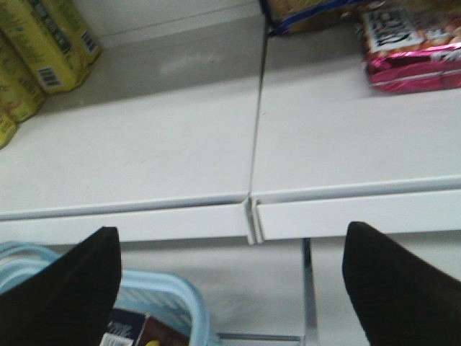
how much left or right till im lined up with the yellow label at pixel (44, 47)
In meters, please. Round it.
0.23 meters left
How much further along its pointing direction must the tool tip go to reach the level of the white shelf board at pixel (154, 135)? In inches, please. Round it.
10 inches
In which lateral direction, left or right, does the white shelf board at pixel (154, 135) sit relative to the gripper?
left
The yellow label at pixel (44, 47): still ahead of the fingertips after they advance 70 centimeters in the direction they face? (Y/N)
N
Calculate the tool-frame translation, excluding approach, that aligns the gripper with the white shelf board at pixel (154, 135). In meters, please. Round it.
0.07 meters left; 0.03 meters down
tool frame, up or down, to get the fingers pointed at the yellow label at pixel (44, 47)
up
